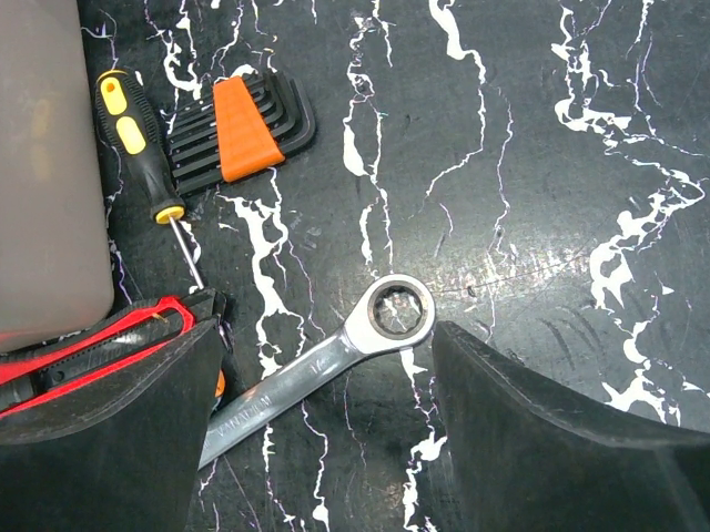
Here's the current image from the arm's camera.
What distance separates the screwdriver @ (132, 139) from the black marbled table @ (581, 133)? Give it in metres.
0.211m
distance camera the screwdriver @ (132, 139)
Give it in metres.
0.232m
camera to the wrench @ (348, 349) distance pls
Give it in metres.
0.214m
How far off is the surface at (272, 487) from whoever took this picture? Give it in metres.
0.217m
Need depth of the surface at (548, 242) from the camera. Give it in metres.
0.213m
Estimate how far from the lens the black marbled table @ (581, 133) is. Give it in metres.
0.218m
Is the surface at (3, 319) less than 0.08m out from the lens? Answer yes or no.
no
